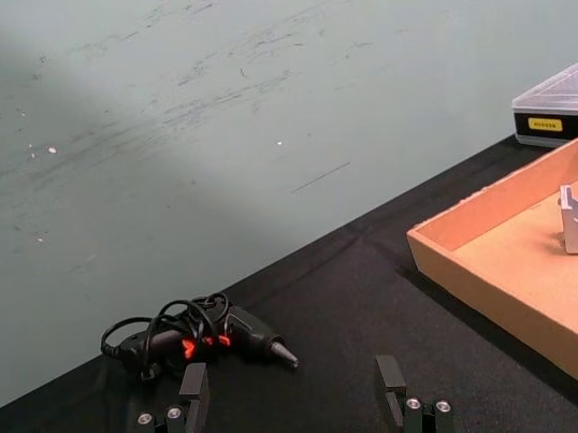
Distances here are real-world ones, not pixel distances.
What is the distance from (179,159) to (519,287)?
0.506 m

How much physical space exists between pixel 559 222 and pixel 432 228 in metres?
0.104

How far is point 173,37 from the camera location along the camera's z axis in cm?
60.2

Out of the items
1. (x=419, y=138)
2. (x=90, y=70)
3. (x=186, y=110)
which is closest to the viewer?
(x=90, y=70)

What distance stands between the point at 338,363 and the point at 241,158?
0.449 m

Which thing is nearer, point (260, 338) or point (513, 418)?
point (513, 418)

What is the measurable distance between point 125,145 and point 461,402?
55.4cm

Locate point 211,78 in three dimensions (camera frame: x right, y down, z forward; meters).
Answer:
(-0.119, -0.210, 0.637)

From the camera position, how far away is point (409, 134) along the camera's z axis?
30.95 inches

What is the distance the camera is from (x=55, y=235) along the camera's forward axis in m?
0.631

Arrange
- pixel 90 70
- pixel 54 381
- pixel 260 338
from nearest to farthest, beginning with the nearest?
pixel 260 338
pixel 54 381
pixel 90 70

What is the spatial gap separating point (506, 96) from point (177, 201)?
2.161ft

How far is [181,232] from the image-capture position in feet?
2.283

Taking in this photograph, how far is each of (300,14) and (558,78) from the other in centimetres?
36.8

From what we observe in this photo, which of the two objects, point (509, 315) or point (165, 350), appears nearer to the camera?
point (509, 315)

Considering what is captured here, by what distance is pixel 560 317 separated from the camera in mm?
231

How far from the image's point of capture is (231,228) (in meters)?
0.724

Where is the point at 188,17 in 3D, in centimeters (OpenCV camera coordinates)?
(-14.6, -28.8, 60.1)

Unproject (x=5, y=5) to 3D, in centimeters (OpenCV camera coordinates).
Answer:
(-36.7, -27.3, 52.5)

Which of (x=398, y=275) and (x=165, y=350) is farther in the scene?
(x=398, y=275)

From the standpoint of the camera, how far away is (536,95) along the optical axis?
480 mm

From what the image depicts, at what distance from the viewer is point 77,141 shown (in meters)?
0.602

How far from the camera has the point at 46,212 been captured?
2.023 feet
